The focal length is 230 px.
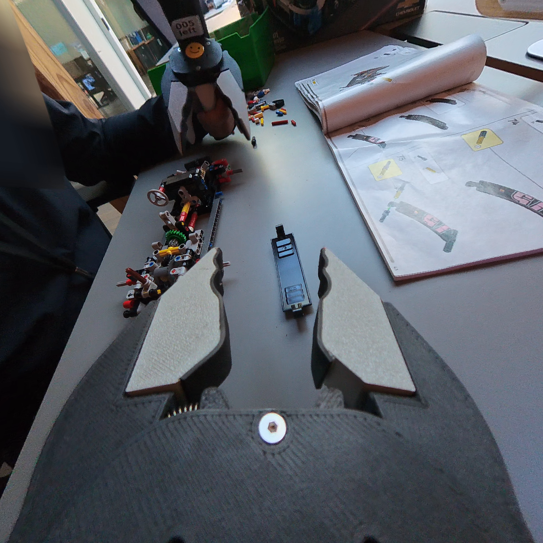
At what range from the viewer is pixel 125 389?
61mm

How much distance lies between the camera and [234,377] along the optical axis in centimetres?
17.0

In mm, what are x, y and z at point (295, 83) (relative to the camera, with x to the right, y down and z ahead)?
(50, -402, 486)

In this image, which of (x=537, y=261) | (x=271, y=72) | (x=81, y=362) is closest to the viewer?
(x=537, y=261)

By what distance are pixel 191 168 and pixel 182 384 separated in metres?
0.337

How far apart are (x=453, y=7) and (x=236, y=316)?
2.516 feet

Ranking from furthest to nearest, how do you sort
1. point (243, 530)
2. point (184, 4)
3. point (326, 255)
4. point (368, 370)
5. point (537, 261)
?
point (184, 4) > point (537, 261) > point (326, 255) > point (368, 370) > point (243, 530)

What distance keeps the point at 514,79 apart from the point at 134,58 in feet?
21.369

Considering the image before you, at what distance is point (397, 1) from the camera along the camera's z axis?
51.1cm

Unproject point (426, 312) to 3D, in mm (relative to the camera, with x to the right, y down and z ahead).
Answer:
(106, 28, 156)

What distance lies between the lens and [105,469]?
44mm

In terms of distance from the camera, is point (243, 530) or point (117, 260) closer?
point (243, 530)

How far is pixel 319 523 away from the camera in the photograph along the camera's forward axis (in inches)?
1.49

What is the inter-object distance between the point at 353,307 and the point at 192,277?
7.1 cm

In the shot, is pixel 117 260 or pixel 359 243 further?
pixel 117 260

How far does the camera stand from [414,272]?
6.74 inches

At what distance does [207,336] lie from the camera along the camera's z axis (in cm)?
7.6

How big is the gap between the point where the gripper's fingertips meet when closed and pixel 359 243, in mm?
98

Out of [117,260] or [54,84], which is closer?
[117,260]

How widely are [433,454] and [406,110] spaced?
0.379m

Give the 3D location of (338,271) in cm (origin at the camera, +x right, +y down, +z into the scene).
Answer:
(3.2, 0.0, 11.1)

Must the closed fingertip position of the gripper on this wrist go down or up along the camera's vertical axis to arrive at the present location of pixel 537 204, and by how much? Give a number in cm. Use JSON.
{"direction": "up", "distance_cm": 3.7}

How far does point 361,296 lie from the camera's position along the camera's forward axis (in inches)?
3.72

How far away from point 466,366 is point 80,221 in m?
0.510

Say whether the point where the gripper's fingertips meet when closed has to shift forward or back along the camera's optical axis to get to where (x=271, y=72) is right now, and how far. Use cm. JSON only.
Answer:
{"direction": "forward", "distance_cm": 44.8}

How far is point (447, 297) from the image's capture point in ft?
0.519

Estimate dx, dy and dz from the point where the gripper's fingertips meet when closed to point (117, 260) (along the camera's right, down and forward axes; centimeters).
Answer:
(-20.7, -0.1, 15.4)
